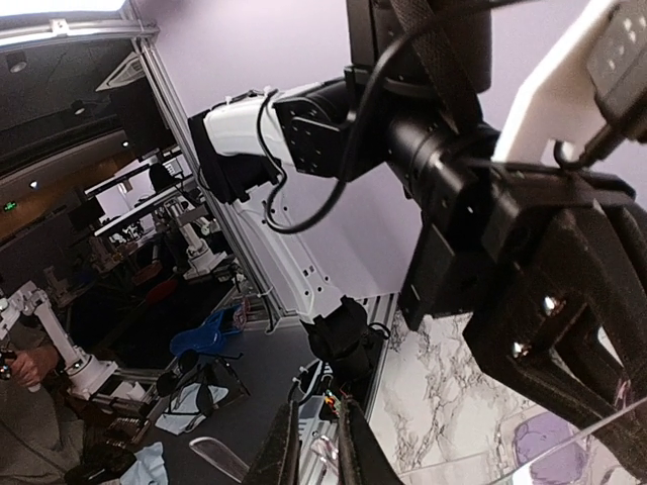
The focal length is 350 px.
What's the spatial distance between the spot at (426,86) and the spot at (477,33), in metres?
approx. 0.03 metres
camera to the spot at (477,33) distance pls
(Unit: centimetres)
approx. 12 centimetres
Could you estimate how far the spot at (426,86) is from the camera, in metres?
approx. 0.14 metres
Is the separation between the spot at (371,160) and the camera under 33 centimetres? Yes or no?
yes
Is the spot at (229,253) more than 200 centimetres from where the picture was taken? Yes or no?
no
